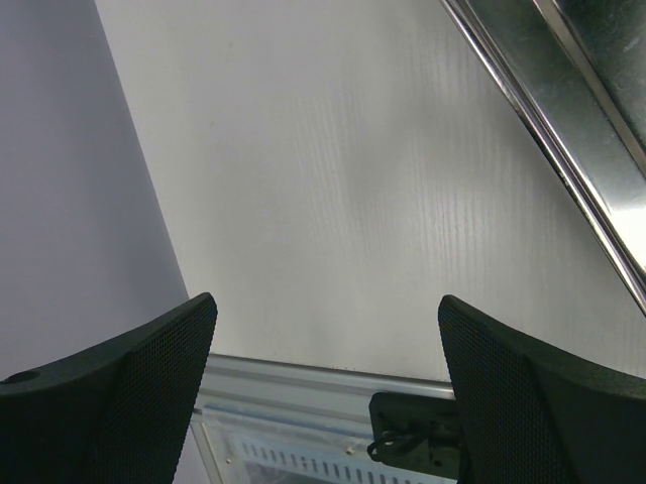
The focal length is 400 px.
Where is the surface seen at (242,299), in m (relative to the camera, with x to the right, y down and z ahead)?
(-0.072, 0.046, 0.328)

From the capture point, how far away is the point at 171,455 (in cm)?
10.7

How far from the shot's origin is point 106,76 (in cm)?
29.1

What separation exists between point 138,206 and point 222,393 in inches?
7.59

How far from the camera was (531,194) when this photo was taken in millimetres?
213

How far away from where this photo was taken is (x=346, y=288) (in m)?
0.284

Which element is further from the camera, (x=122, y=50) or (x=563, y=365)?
(x=122, y=50)

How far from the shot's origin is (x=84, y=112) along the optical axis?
0.305m

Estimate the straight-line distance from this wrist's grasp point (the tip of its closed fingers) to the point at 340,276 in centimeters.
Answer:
13.3

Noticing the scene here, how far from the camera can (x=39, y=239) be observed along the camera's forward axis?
28.2cm

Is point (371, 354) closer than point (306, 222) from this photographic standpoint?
No

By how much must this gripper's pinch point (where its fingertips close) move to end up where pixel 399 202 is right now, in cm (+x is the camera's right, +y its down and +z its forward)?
(4.4, -4.7, 9.5)

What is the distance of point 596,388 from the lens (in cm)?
6.2

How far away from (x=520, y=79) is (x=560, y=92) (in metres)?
0.020

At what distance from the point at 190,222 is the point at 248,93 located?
118 millimetres

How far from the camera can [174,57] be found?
0.864 ft

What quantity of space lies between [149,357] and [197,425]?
14.76 inches

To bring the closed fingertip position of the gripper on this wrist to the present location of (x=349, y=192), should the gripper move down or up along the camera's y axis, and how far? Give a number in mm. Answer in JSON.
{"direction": "up", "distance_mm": 54}

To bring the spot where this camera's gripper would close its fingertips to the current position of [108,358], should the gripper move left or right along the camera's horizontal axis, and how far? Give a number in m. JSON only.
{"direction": "left", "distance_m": 0.046}

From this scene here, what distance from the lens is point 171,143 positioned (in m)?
0.293

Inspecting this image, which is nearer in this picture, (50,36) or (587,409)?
(587,409)

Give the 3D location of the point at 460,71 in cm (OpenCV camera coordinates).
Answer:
(6.8, -9.1, 20.3)

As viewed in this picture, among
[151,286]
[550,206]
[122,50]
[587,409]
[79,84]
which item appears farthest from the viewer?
[151,286]

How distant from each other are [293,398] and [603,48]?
12.63 inches

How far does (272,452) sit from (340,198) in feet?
0.893

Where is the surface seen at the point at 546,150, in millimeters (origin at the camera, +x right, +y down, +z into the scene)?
(95, -41, 170)

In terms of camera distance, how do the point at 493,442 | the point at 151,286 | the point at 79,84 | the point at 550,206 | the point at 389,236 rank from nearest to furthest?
the point at 493,442
the point at 550,206
the point at 389,236
the point at 79,84
the point at 151,286
